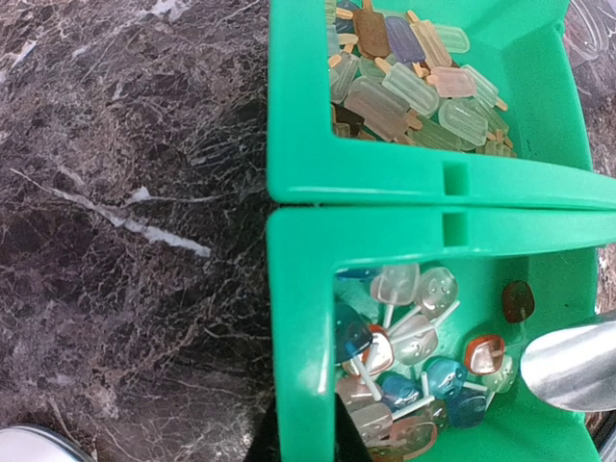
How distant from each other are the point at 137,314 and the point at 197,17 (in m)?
0.154

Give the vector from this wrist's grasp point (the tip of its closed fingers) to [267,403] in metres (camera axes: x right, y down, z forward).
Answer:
(-0.018, 0.027, 0.049)

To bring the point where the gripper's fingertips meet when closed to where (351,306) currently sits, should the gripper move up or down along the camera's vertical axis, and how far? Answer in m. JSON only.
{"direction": "up", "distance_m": 0.024}

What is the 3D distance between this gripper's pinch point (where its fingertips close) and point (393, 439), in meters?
0.062

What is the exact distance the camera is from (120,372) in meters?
0.128

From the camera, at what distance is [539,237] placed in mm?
64

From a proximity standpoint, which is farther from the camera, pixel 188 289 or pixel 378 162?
pixel 188 289

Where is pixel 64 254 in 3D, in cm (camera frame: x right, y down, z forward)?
(-10.9, 1.0, 12.6)

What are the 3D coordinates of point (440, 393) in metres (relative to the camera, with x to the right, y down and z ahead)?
(0.067, 0.077, 0.135)

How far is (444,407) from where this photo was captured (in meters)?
0.136

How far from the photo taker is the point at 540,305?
0.144 metres

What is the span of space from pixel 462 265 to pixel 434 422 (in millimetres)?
77

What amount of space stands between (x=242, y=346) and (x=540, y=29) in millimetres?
233

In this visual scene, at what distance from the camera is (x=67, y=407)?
119mm

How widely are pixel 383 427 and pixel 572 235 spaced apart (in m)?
0.107

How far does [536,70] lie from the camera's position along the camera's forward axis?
0.138m

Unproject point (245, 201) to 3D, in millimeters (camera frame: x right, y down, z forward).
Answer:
(-24, -14, 147)

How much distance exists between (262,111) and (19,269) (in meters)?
0.144

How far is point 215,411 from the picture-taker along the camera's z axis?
13.6 centimetres

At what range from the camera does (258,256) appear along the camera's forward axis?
0.146 m

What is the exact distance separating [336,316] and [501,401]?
4.73 inches

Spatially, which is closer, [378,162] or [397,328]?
[378,162]

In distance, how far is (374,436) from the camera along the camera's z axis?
0.122m

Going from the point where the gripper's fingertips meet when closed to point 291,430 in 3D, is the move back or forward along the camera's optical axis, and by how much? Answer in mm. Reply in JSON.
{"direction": "back", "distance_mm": 39}

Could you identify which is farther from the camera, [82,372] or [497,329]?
[497,329]
